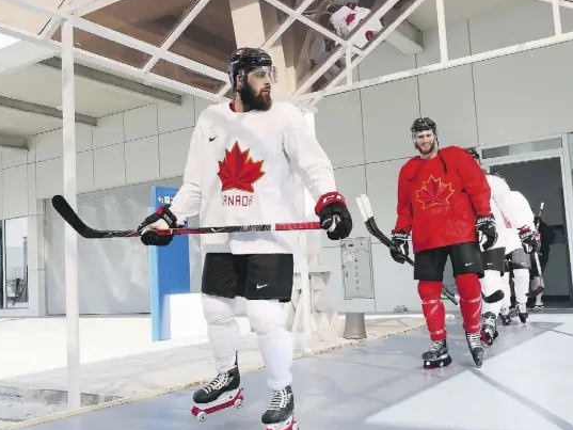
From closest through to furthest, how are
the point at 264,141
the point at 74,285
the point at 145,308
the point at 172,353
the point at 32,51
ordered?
1. the point at 264,141
2. the point at 74,285
3. the point at 172,353
4. the point at 32,51
5. the point at 145,308

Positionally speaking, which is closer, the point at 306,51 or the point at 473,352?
the point at 473,352

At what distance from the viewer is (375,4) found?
566 cm

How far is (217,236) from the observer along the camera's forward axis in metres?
2.79

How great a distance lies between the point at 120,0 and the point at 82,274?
1346 cm

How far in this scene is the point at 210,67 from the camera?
508 centimetres

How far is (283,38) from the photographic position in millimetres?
5383

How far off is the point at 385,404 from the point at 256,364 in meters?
1.96

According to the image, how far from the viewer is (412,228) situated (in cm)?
407

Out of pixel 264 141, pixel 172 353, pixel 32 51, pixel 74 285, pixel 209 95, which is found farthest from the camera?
pixel 32 51

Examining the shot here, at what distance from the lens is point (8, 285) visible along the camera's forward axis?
59.0ft

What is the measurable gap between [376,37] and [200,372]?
379 cm

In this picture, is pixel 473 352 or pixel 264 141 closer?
pixel 264 141

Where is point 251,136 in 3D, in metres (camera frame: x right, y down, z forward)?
(-0.16, -0.37, 2.72)

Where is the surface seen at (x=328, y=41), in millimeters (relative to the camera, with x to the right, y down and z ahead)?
(411, -1714, 5726)

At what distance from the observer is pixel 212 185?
2.82 m

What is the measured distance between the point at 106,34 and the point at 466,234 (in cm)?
285

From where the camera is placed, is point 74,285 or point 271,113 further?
point 74,285

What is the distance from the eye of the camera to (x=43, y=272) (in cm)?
1707

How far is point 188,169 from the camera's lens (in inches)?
116

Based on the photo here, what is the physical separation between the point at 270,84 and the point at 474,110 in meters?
8.08

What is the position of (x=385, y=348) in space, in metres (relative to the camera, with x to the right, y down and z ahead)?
(0.90, 1.20, 5.23)

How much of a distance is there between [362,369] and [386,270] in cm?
697
